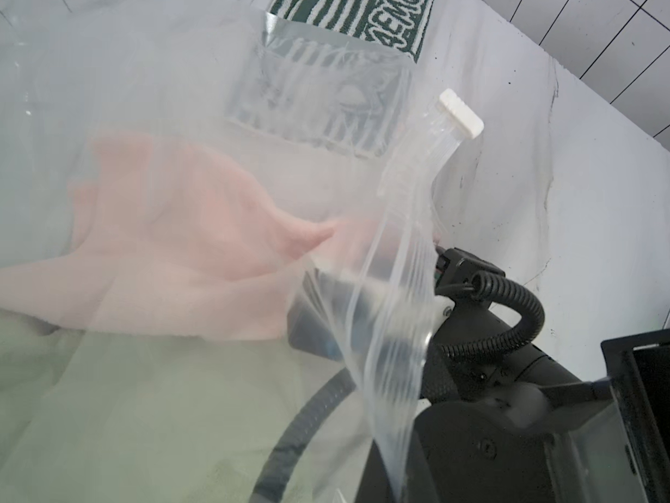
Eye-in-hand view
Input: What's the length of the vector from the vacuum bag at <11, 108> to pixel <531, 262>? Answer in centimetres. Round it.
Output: Approximately 54 cm
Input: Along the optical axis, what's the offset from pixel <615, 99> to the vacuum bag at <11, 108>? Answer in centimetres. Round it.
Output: Approximately -10 cm
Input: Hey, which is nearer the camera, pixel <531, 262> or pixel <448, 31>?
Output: Pixel <531, 262>
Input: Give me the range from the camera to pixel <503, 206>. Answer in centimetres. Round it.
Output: Approximately 40 cm
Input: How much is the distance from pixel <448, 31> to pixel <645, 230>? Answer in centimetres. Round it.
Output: Approximately 35 cm
